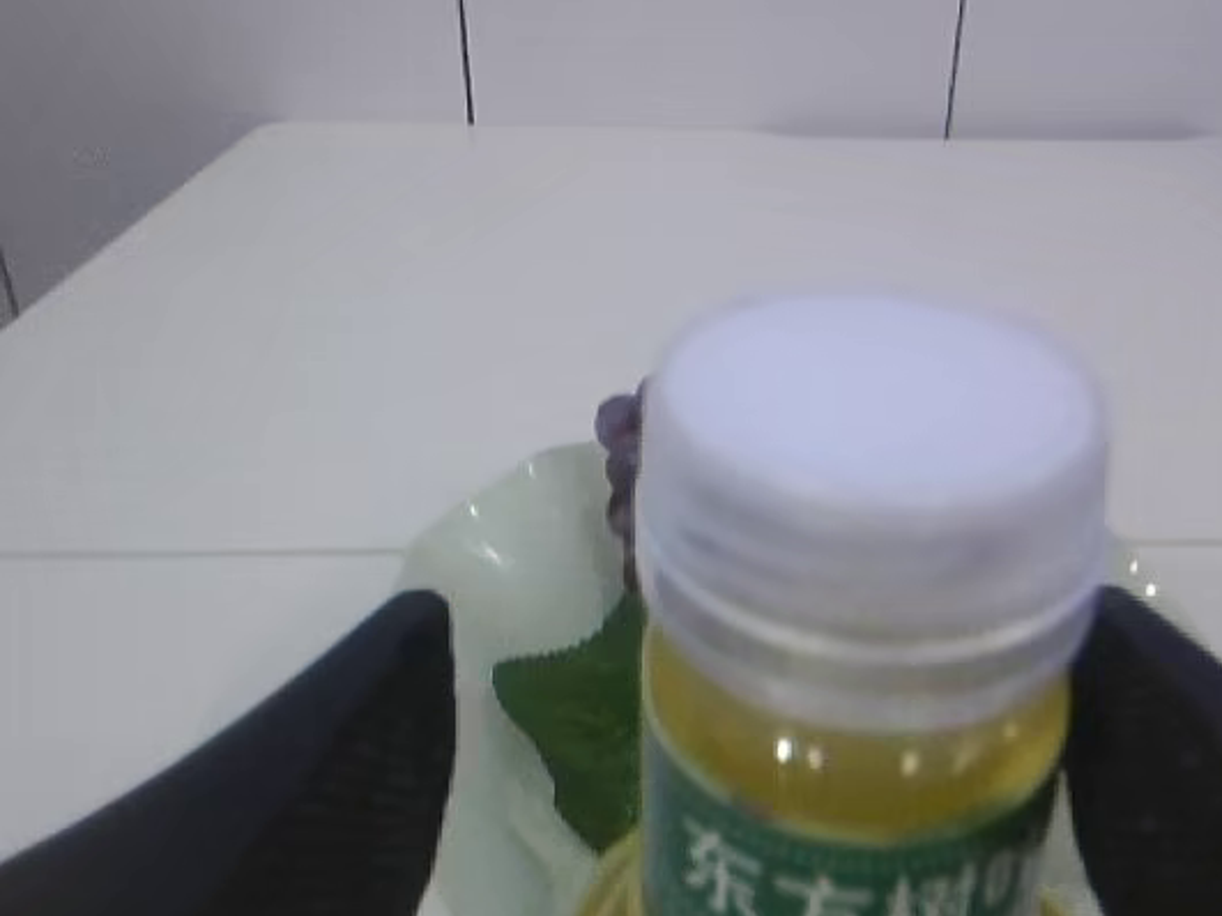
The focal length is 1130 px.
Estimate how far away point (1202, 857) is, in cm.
8.8
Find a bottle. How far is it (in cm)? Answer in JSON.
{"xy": [871, 495], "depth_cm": 8.6}
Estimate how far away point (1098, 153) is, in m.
0.916
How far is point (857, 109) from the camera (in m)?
0.928
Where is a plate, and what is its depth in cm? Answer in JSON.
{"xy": [523, 555], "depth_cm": 33.8}
